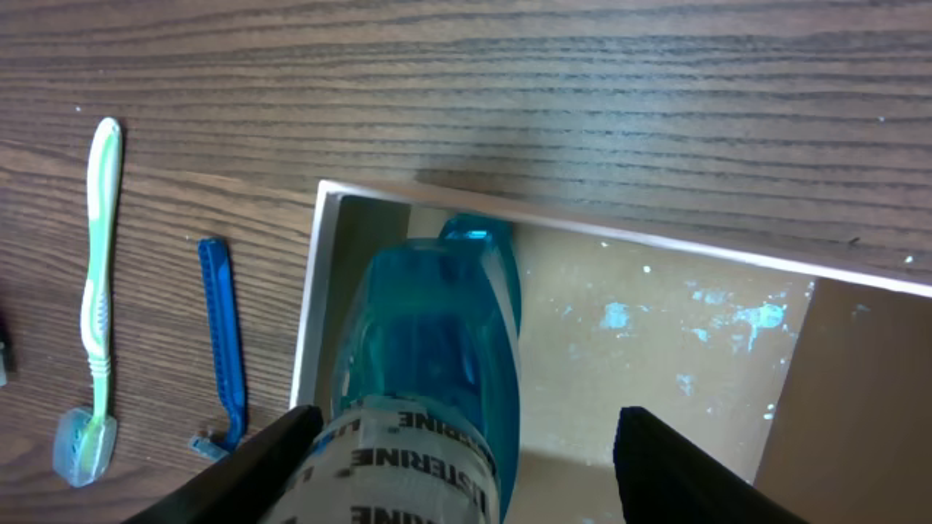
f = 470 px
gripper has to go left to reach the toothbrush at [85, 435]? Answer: yes
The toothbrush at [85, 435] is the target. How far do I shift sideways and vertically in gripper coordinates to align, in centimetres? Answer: The in-plane displacement from the gripper axis to the toothbrush at [85, 435] amounts to 19.6 cm to the left and 11.3 cm down.
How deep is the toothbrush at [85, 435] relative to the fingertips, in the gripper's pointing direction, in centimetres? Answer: For the fingertips to be even with the toothbrush at [85, 435], the arm must advance 11.0 cm.
